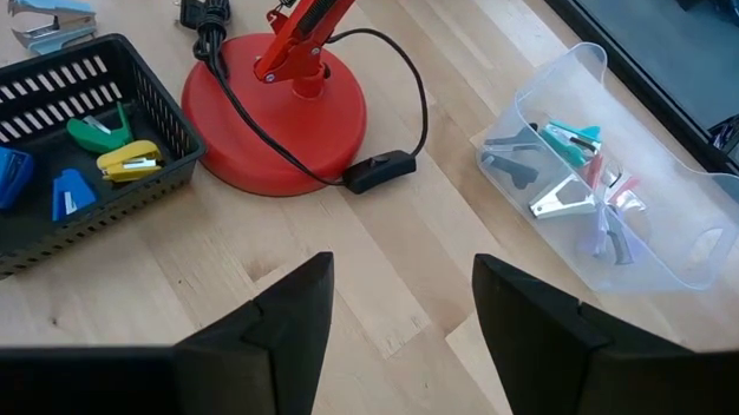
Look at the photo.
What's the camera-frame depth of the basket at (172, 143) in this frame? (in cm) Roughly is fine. 28 cm.
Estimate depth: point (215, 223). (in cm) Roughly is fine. 28 cm.
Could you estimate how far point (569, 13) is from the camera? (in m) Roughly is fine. 0.47 m.
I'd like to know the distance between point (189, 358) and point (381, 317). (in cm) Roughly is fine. 26 cm.
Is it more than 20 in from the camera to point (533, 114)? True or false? False.
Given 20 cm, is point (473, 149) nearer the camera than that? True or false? False.
